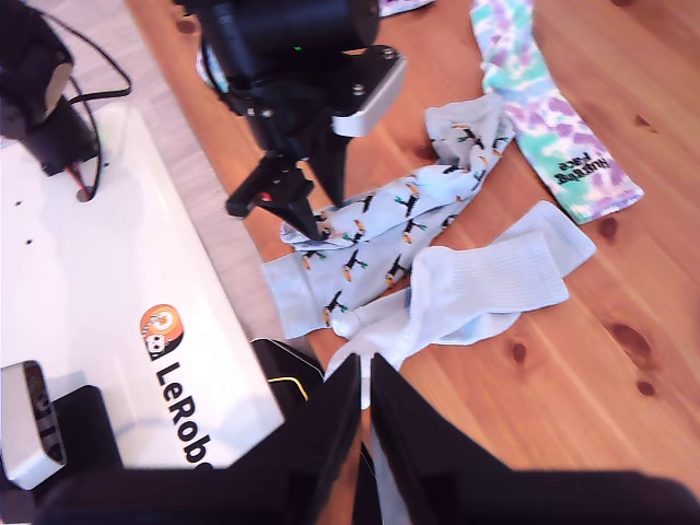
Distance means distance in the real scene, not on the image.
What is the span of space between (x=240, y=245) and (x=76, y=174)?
822 mm

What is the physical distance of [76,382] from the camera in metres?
0.41

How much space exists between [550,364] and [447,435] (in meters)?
0.36

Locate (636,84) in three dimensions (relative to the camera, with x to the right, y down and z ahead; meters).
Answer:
(0.297, -0.193, 0.531)

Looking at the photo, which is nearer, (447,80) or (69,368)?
(69,368)

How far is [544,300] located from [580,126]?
7.85 inches

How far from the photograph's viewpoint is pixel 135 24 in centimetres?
62.1

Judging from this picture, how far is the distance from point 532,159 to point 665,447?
0.912 feet

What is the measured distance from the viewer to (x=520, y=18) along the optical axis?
539 mm

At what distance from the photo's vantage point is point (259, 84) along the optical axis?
12.60 inches

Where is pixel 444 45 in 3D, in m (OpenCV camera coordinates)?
(0.100, -0.253, 0.573)

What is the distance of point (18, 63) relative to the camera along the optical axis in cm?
38.3

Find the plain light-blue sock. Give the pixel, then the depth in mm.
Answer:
(481,289), 424 mm

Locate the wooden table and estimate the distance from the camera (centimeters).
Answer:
(613,362), 41.1 centimeters

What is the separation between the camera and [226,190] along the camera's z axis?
0.51 metres

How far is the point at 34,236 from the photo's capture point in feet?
1.55

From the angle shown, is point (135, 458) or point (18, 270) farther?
point (18, 270)

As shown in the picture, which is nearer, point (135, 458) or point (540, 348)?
point (135, 458)

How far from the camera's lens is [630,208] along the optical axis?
1.540ft
